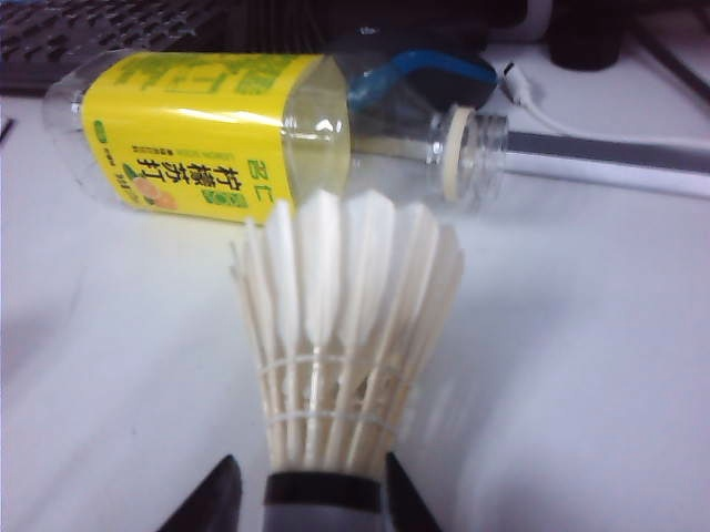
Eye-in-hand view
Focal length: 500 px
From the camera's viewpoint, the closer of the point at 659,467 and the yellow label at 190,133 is the point at 659,467.
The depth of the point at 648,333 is 15.1 cm.
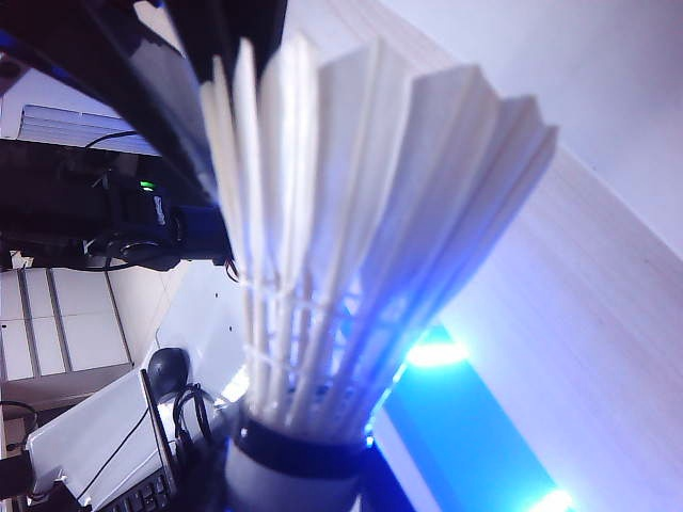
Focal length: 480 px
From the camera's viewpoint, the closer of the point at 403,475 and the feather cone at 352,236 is the feather cone at 352,236.
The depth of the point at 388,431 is 39.5 cm.
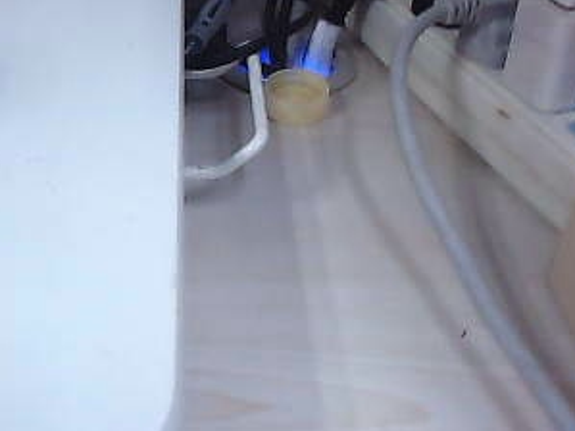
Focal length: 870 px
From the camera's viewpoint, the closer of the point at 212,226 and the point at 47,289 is the point at 47,289.
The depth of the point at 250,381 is 28.8 cm.
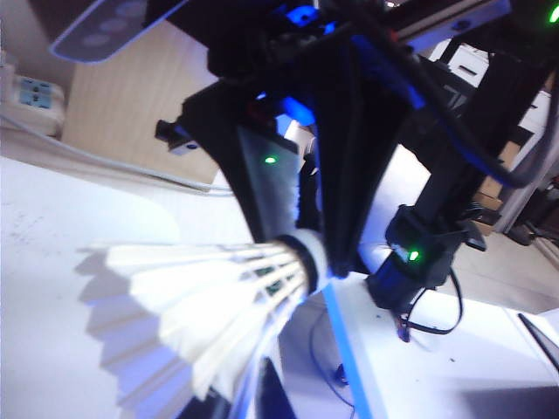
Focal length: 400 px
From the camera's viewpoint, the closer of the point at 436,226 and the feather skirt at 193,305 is the feather skirt at 193,305.
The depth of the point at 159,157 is 54.5 cm.
